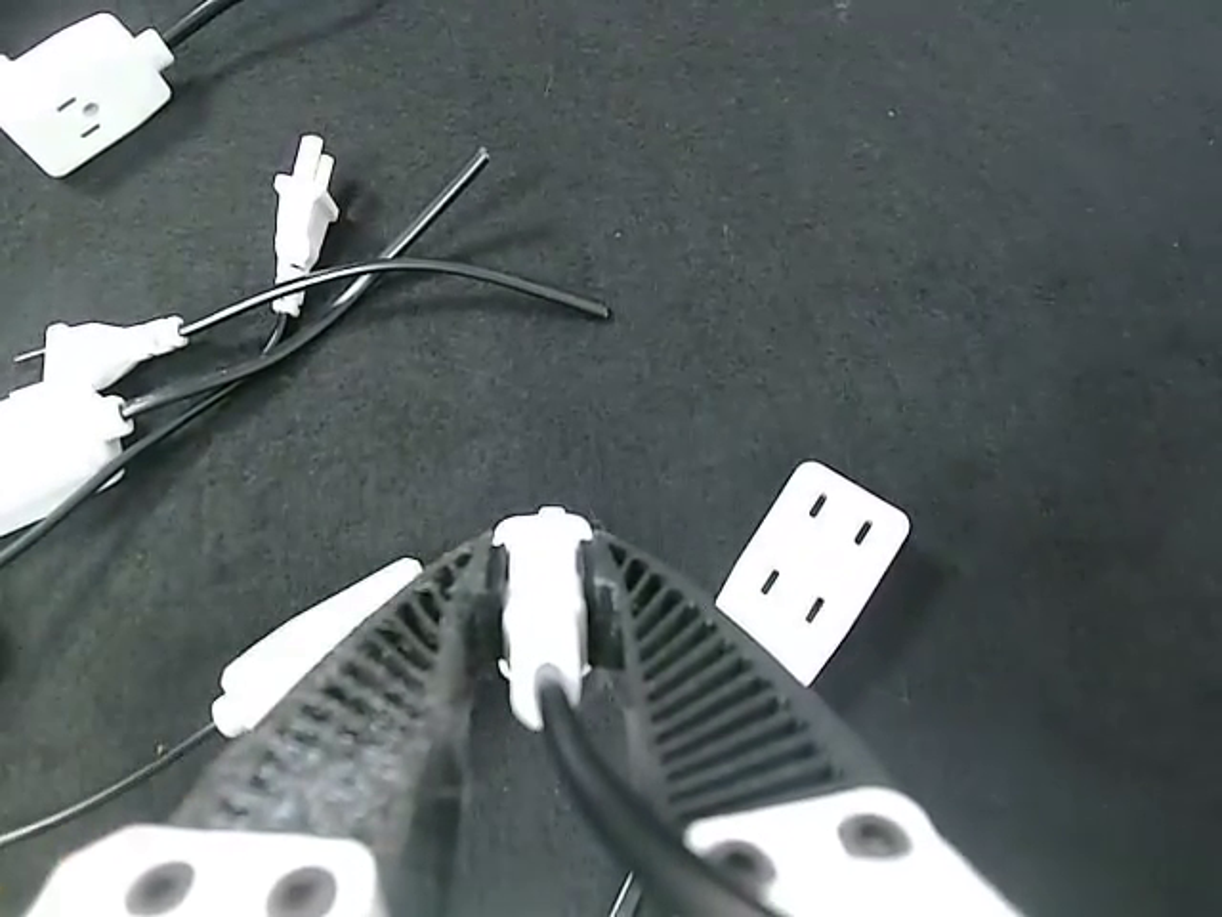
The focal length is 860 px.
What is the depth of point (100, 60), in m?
0.276
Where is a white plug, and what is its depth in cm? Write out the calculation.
Location: (543, 621)
Edge pixels: (503, 618), (587, 618)
Size in pixels = 587 - 503 = 84 px
Real size ≈ 1.2 cm
Distance = focal length · real size / size in pixels = 860 · 1.2 / 84 = 12.3 cm
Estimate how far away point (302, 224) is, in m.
0.258
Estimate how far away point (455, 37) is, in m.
0.298
